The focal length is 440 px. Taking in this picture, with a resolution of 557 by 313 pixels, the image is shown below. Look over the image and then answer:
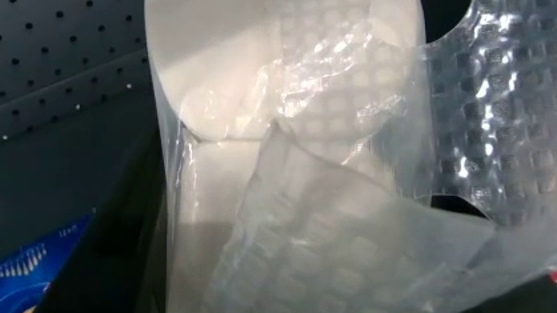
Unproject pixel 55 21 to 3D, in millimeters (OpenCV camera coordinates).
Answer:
(-178, -107, 329)

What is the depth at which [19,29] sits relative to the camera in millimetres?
319

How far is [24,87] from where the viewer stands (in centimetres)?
35.4

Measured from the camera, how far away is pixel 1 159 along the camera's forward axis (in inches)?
14.92

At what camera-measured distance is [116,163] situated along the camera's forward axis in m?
0.379

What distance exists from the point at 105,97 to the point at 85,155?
60 mm

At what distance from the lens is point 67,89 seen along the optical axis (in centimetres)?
38.1

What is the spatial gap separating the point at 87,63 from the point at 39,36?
4.7 cm

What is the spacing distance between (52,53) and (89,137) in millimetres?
83

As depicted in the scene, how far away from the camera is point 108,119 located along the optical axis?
0.404 metres

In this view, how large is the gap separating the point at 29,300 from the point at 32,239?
3.87 inches

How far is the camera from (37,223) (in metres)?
0.349

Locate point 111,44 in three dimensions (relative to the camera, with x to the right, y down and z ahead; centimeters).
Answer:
(-14.7, -9.8, 36.8)

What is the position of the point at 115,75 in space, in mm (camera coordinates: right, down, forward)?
(-152, -75, 391)

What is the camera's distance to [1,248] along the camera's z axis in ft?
1.108

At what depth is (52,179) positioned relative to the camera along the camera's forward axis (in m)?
0.371
